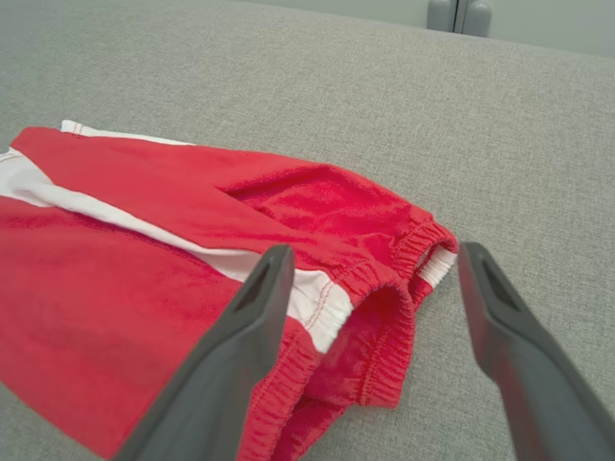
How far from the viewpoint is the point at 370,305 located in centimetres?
18.4

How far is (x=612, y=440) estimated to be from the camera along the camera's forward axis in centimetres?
5.7

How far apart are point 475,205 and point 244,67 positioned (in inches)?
9.18

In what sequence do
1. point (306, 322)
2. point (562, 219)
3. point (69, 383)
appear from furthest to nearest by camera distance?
point (562, 219) → point (69, 383) → point (306, 322)

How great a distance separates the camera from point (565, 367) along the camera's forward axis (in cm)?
6.8

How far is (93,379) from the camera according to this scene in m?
0.192

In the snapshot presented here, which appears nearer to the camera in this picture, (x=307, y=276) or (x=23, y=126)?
(x=307, y=276)

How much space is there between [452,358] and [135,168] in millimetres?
221

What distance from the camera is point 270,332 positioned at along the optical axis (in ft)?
0.289

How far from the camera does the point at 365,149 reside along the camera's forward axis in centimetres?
28.8

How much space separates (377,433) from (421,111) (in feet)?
0.735

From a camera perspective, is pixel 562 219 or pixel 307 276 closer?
pixel 307 276

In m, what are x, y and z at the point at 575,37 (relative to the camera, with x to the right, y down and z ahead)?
(0.431, -0.313, 0.606)

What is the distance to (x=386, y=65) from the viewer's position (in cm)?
34.7

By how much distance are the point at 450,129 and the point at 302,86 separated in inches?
4.97

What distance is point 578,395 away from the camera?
6.3cm

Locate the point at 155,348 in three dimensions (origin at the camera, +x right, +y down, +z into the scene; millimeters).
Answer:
(-65, 51, 188)

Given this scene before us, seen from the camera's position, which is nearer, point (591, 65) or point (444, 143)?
point (444, 143)

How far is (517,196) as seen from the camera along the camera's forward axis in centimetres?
25.0

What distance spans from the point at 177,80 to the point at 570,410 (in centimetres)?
37.2

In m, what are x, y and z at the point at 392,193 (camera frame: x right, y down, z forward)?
(0.051, -0.022, 0.244)

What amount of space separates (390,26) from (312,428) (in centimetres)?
37.8

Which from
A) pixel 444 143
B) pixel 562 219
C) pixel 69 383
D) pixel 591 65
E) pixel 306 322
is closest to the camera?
pixel 306 322
